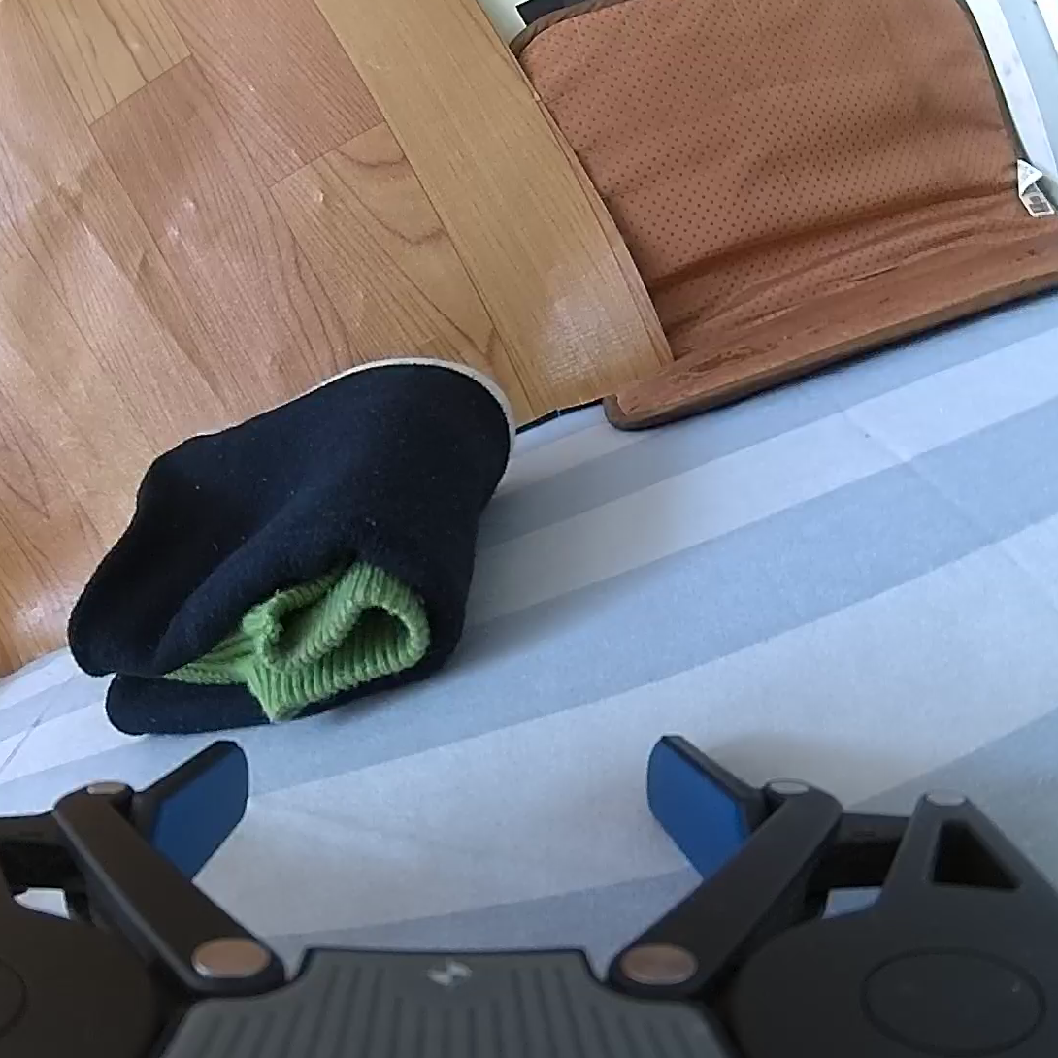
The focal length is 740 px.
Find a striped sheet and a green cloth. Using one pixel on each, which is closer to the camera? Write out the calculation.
Striped sheet: at (954, 557), depth ≈ 17.8 cm
Green cloth: at (340, 632), depth ≈ 23.9 cm
Depths: 17.8 < 23.9
Closer: striped sheet
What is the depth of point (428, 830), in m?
0.196
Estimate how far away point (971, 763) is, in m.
0.127
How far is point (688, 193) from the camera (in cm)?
39.9
